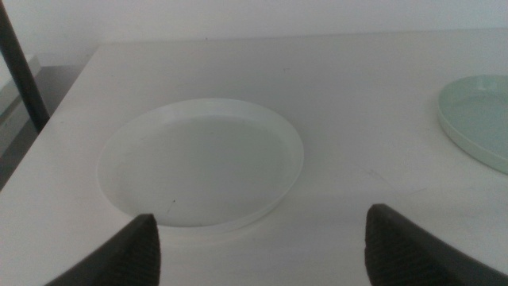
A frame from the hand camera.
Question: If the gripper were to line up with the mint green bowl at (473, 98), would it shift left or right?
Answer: Right!

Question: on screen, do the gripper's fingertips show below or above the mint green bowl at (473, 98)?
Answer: The gripper's fingertips appear below the mint green bowl at (473, 98) in the image.

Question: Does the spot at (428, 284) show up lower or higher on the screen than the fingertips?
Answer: In the picture, the spot at (428, 284) appears lower than the fingertips.

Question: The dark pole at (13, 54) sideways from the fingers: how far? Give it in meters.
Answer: That's 0.246 meters to the left.

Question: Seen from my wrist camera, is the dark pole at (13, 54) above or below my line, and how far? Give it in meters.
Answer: Nudge it 0.026 meters up.

